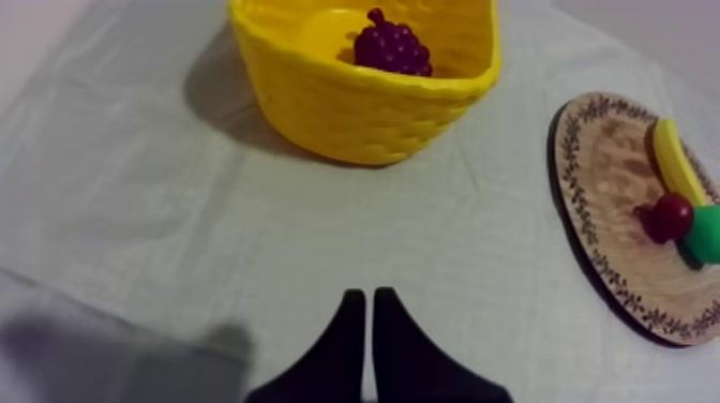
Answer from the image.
> In terms of depth, which comes first from the camera: pixel (625, 155) or the yellow basket at (364, 106)?
the yellow basket at (364, 106)
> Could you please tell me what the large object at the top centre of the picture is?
It is a yellow basket.
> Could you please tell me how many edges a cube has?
Twelve edges
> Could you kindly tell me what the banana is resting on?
A round wooden plate with a patterned rim
> Is pixel (499, 162) out past 30 in from the camera?
no
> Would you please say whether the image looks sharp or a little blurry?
A little blurry
> Find the distance between pixel (339, 264) and the camera. Use inches.
11.3 in
